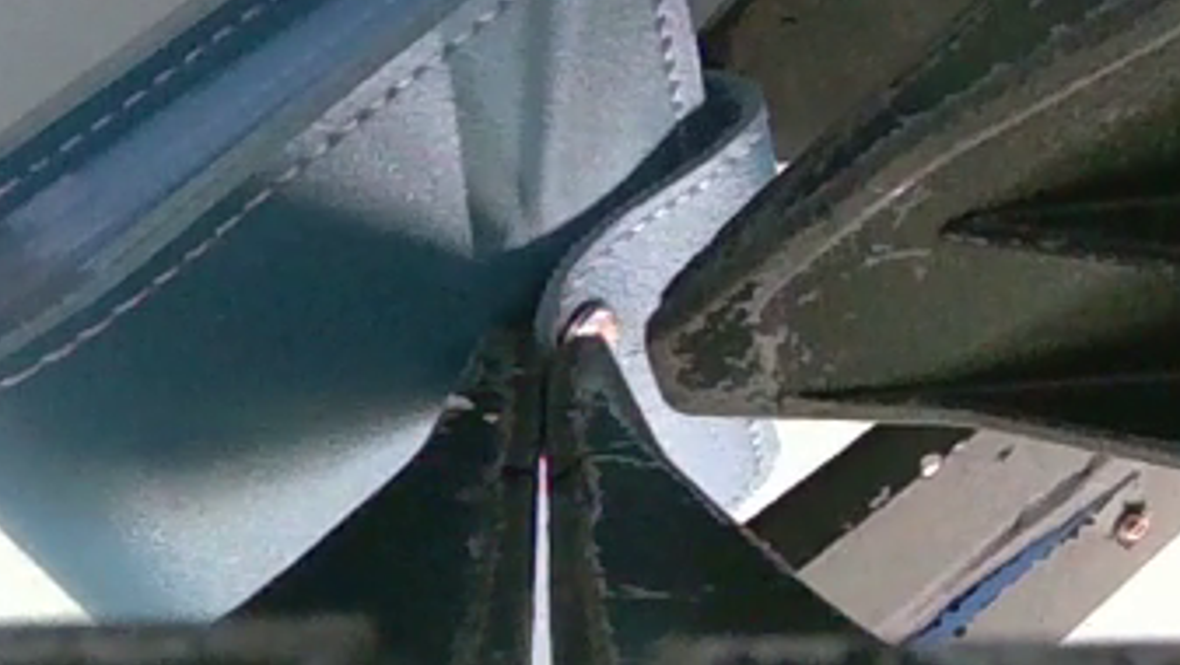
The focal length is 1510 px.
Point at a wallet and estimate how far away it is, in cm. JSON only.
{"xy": [425, 155], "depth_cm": 12.6}
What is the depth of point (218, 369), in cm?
12.1
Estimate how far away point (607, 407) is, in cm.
12.1
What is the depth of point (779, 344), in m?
0.136
